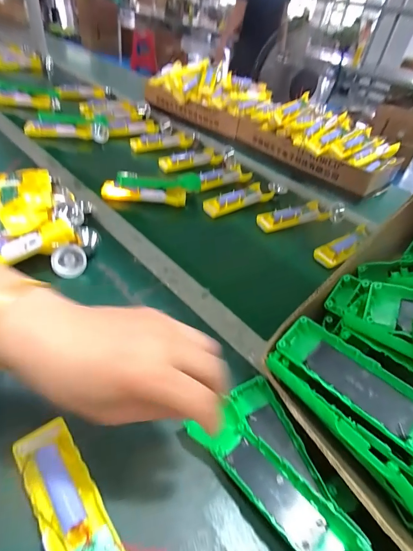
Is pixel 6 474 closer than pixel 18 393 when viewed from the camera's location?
Yes

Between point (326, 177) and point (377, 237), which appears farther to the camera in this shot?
point (326, 177)

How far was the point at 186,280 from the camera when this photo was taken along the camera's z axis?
0.473m

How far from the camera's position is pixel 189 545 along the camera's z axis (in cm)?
25.3

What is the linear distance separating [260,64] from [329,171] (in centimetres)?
66.4

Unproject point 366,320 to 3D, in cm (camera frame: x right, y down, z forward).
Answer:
(13.6, 3.9, 26.7)

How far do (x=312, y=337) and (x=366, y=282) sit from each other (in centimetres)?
7.3

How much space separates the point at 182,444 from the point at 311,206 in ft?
1.779

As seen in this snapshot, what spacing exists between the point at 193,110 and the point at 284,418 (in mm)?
926

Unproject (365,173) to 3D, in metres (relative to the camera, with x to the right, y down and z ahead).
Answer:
(0.363, -0.232, 0.706)

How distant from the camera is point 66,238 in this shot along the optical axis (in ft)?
1.405

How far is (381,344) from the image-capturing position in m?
0.264

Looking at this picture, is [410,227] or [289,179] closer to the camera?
[410,227]

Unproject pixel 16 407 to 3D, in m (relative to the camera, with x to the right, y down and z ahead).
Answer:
(-0.226, 0.156, 0.374)

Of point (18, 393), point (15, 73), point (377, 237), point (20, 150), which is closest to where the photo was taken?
point (377, 237)

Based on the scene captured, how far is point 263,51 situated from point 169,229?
2.830 feet

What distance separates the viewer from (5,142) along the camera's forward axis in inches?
28.36

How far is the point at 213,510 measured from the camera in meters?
0.268

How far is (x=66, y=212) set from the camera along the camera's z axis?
1.636ft

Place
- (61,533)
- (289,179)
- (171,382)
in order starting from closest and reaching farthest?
(171,382), (61,533), (289,179)

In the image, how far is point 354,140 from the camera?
2.432ft

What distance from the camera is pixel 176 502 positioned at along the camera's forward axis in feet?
0.884

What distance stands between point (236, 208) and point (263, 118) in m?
0.371
